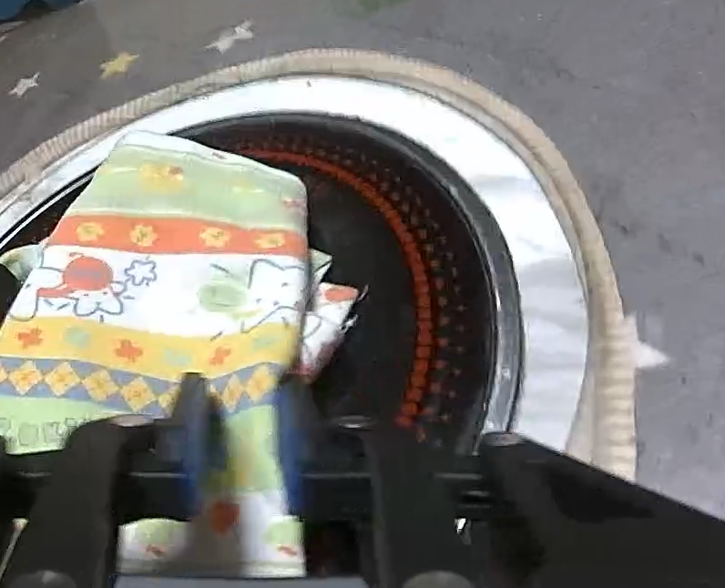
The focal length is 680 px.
> Distance from camera: which is greater, the spot at 244,311 or the spot at 349,261? Tell me briefly.
Farther: the spot at 349,261
> Does the spot at 166,98 appear closer to the camera than the spot at 422,232 in this picture?
No
> depth check: the spot at 276,250 vs the spot at 529,68, which is farther
Answer in a sentence.
The spot at 529,68 is the farther one.
> Could you work out the distance between the spot at 166,98 and the spot at 587,89? Answer in a sentence.
I get 19.5 centimeters.
> I want to know how far the spot at 587,89 is from the camera. Answer in a sentence.
The camera is 22.3 centimeters from the spot at 587,89.
> Can you estimate how far the spot at 276,250 is from the spot at 244,311? Answer in a sentence.
They're about 2.1 centimeters apart.
